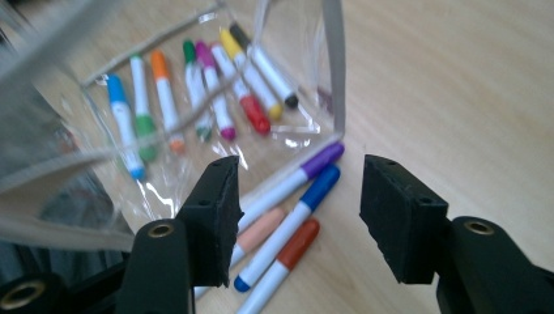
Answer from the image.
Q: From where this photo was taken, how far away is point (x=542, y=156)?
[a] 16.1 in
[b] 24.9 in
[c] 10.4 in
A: [c]
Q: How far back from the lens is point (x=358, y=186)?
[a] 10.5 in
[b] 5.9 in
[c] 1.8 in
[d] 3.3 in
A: [a]
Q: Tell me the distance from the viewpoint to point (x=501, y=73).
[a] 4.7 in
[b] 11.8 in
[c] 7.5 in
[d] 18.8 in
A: [b]
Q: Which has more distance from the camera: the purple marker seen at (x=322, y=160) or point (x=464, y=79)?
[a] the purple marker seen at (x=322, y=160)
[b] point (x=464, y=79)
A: [b]
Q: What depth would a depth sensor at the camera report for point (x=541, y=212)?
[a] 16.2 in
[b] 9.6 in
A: [b]
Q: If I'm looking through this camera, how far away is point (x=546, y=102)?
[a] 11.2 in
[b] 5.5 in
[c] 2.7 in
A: [a]
